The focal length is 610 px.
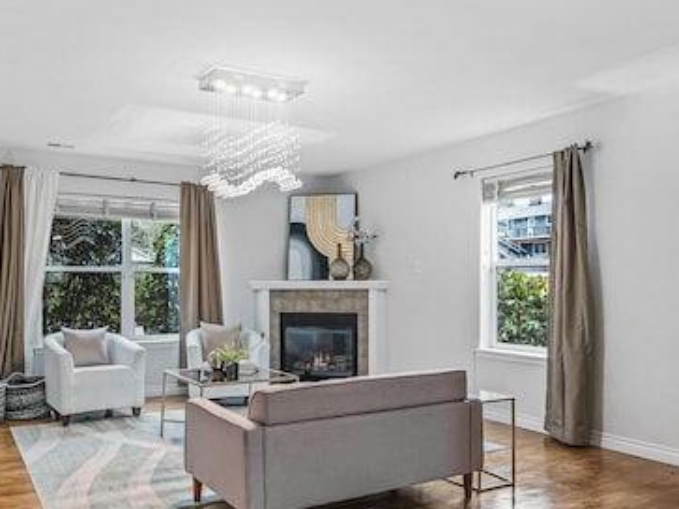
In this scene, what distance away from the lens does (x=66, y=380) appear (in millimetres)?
4815

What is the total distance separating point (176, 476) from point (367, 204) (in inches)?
161

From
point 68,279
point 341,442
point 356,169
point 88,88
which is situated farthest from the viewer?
point 356,169

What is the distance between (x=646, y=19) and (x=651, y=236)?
1.67 metres

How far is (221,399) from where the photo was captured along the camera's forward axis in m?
5.68

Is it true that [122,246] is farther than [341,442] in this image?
Yes

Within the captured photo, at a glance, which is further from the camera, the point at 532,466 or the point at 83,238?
the point at 83,238

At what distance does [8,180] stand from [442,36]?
4279 mm

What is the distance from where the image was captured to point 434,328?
6.13 m

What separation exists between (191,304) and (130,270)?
0.76m

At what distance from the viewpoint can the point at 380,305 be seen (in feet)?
21.8

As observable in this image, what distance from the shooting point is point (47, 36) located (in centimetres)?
314

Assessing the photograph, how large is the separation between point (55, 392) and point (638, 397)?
453cm

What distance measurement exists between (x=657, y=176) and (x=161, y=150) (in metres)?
4.19

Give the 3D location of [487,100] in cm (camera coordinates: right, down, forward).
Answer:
(104, -110, 460)

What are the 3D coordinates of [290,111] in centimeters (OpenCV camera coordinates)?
(-39, -110, 474)

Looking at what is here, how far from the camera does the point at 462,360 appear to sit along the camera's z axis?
5.83 meters

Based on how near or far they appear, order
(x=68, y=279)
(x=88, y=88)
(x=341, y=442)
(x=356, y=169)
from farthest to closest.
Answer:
(x=356, y=169), (x=68, y=279), (x=88, y=88), (x=341, y=442)

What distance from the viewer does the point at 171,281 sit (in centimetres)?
662

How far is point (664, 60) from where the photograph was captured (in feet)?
12.9

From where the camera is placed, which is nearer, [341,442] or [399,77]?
[341,442]

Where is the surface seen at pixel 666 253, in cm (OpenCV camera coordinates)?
(216, 0, 436)

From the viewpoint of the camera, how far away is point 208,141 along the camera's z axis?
5598mm
